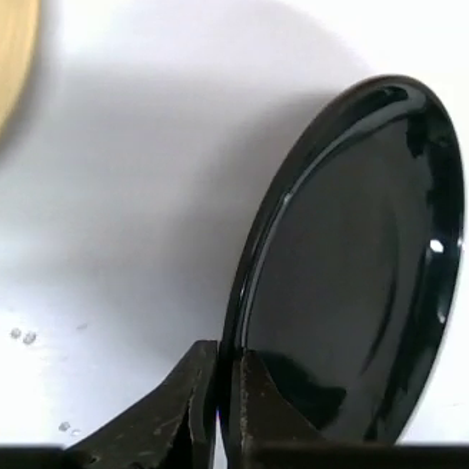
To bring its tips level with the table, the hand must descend 8.0 centimeters.
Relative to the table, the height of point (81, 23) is 0.0 centimeters.
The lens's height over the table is 21.0 centimeters.
